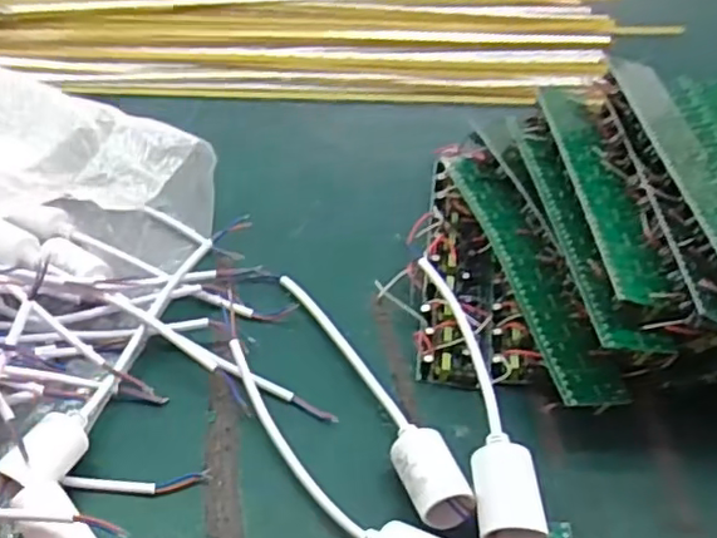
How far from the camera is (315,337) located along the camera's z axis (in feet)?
1.413

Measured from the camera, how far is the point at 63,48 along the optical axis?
639 mm

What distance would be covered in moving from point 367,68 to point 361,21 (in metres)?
0.057

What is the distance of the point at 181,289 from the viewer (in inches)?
17.16

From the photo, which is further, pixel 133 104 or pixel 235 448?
pixel 133 104

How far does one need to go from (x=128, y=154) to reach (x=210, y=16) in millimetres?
253

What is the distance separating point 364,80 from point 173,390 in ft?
1.135

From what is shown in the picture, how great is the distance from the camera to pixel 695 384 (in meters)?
0.413

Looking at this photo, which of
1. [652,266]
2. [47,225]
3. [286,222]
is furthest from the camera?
[286,222]

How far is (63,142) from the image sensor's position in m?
0.445

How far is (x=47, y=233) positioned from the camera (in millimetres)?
447

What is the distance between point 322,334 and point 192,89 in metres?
0.265

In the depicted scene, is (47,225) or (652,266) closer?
(652,266)

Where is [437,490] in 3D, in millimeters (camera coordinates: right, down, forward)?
(36, 105, 336)

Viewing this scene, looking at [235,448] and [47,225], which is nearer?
[235,448]

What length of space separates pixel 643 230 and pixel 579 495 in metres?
0.143

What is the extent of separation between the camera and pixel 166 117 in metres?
0.555

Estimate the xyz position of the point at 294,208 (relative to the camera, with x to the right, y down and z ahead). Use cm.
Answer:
(-4.8, -4.1, 51.6)

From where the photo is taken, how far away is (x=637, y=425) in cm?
40.6

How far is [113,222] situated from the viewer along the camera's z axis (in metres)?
0.485

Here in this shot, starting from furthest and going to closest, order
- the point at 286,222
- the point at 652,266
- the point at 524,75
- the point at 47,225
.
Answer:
the point at 524,75 > the point at 286,222 > the point at 47,225 > the point at 652,266

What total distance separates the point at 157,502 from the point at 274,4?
1.591ft

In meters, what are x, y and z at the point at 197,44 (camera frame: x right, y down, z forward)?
(-0.145, -0.196, 0.647)
